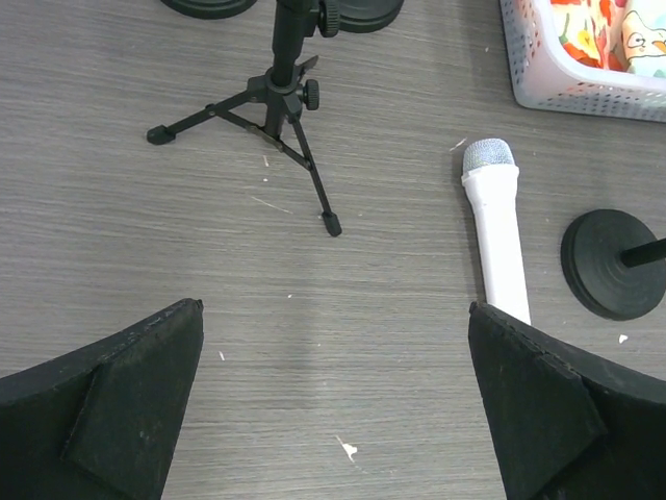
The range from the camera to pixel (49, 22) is 39 centimeters.
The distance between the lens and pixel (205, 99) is 39 centimeters.
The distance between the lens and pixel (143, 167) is 37 centimeters.
